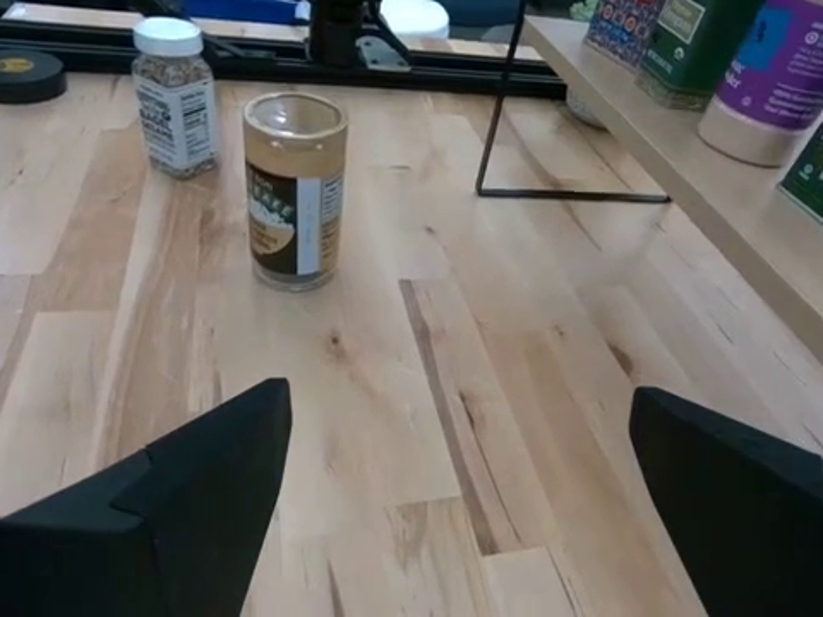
How far is the tan-lidded jar seen at (294, 122) from my fingertips? Tell me briefly.
Answer:
About 26.1 cm from the tan-lidded jar seen at (294, 122).
How far must I translate sideways so my jaws align with the purple label seen at (808, 41)? Tell me briefly.
Answer:
15.4 cm to the right, approximately.
Would the purple label seen at (808, 41) remain out ahead of the end effector after it moves 9 cm forward? Return a boolean.
Answer:
true
